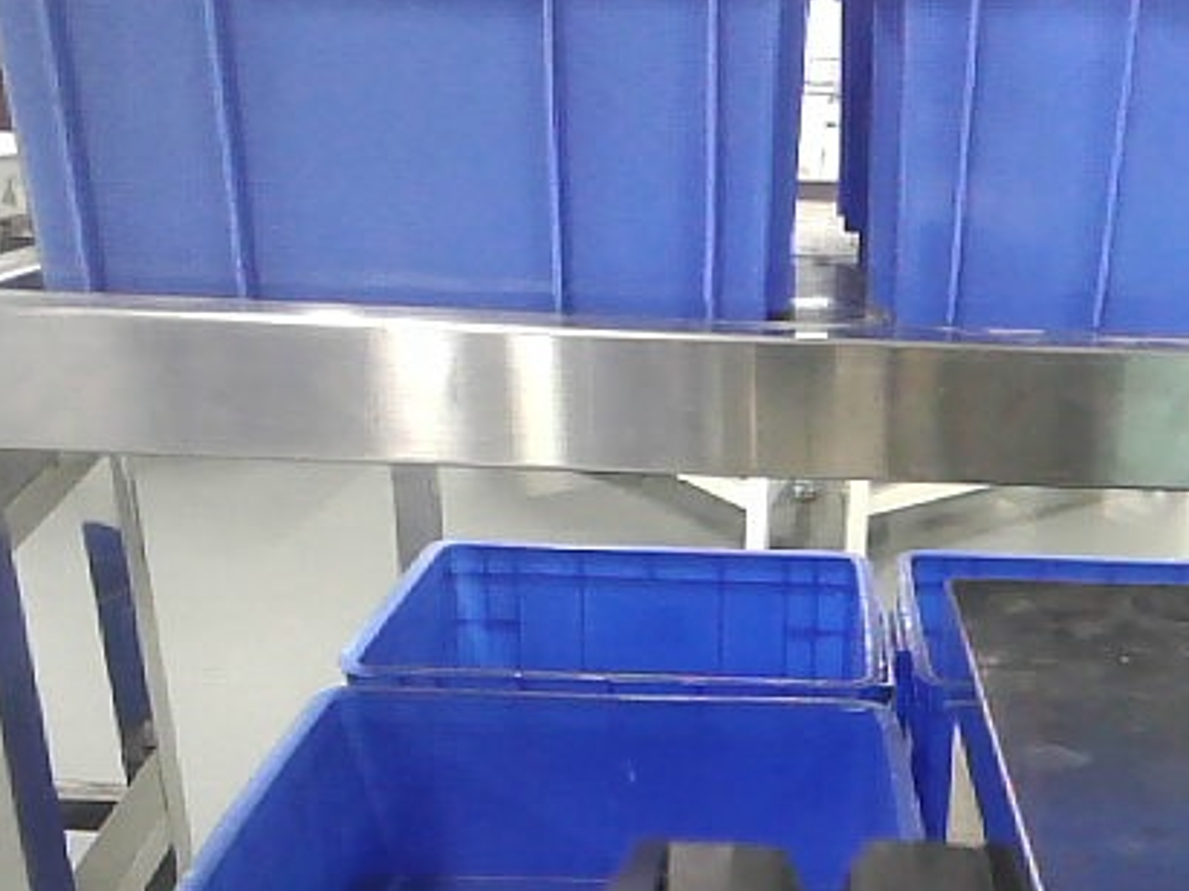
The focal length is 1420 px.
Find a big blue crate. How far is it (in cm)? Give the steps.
Location: (461, 151)
Opposite edges: (24, 156), (794, 156)
Size in pixels = 794 − 24 = 770 px
Physical size ≈ 32.6 cm
Depth = focal length × physical size / size in pixels = 1420 × 32.6 / 770 = 60.1 cm
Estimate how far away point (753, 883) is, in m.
0.111
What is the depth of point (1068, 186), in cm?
62.8
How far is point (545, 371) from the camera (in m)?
0.594
